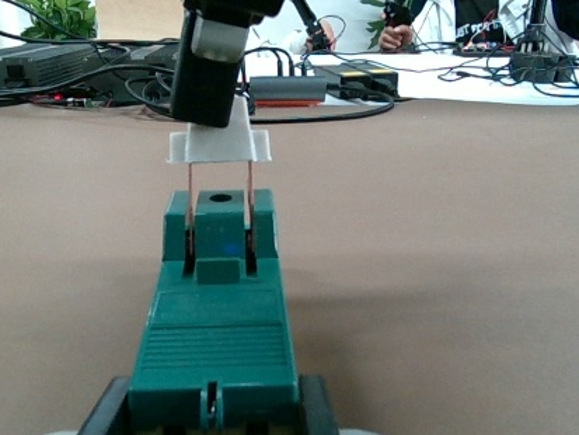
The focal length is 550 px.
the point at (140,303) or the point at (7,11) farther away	The point at (7,11).
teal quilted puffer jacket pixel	Not in this picture.
